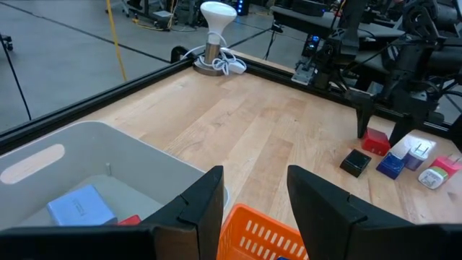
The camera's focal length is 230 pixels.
In the tool frame, the light blue block @ (80, 206)'s up/down displacement from the approach line is 97 mm down.
To line up with the light blue block @ (80, 206), the gripper must shift left.
Along the tool axis, the light blue block @ (80, 206) sits beyond the tool tip by 100 mm.
